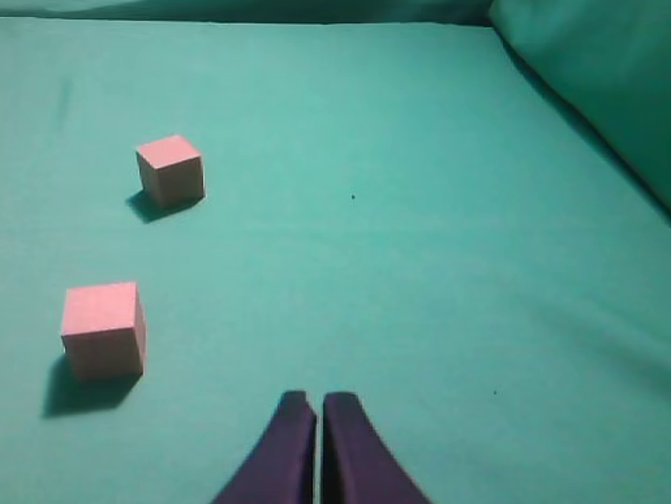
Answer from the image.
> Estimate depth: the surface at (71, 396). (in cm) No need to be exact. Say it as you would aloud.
Twenty-eight centimetres.
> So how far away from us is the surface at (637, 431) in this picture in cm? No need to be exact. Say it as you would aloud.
Twenty-seven centimetres.
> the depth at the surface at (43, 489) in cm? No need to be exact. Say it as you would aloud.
Twenty-four centimetres.
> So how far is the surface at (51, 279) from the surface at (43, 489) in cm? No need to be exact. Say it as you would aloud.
Thirteen centimetres.
